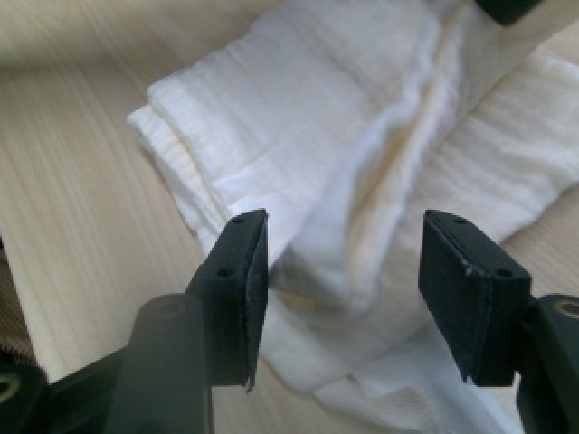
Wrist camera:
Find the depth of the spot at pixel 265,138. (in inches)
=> 7
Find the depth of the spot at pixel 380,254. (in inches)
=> 4
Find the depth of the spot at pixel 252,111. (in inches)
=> 7
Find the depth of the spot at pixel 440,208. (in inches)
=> 5
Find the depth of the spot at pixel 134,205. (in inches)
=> 6
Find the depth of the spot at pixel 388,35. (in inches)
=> 7
